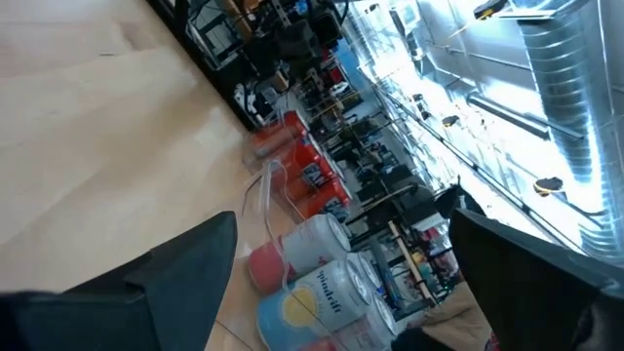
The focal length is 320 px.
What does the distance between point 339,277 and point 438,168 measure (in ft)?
15.293

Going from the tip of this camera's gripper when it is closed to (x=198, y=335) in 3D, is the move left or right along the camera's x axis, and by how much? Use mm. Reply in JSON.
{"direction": "left", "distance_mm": 38}

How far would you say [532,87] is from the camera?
3170mm

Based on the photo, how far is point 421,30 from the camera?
4.290 metres

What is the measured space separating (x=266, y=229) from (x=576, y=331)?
0.479 meters

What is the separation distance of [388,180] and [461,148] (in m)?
1.441

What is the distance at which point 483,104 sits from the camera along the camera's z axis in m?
3.780

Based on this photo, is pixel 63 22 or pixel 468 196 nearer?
pixel 63 22

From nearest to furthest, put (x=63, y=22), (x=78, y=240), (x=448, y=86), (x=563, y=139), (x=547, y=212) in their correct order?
(x=78, y=240)
(x=63, y=22)
(x=563, y=139)
(x=547, y=212)
(x=448, y=86)

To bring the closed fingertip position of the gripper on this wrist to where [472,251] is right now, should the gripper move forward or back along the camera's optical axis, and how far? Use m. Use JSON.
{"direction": "back", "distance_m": 0.018}

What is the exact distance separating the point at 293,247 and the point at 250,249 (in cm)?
7.8

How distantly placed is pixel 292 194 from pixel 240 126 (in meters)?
0.194

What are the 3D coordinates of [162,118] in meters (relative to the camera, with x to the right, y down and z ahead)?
(-0.198, -0.079, 0.426)

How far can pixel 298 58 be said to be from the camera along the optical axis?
0.501 m

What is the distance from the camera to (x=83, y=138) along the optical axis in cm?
28.3

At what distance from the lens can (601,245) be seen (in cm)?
312.9

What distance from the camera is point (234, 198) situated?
48.6cm

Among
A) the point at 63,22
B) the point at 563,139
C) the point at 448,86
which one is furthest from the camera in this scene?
the point at 448,86

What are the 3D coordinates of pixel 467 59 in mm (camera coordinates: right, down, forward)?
(1952, -1441, 3866)

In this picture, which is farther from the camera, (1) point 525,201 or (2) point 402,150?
(2) point 402,150

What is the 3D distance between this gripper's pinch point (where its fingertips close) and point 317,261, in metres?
0.277

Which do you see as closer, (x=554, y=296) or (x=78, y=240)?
(x=554, y=296)

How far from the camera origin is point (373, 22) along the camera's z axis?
4.302m

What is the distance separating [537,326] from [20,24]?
1.400 ft

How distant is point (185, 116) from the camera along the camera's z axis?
0.492m

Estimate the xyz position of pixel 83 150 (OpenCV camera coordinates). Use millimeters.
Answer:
(-198, -23, 276)

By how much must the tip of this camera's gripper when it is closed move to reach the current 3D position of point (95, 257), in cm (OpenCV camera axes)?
(-16.7, 4.1, 12.1)
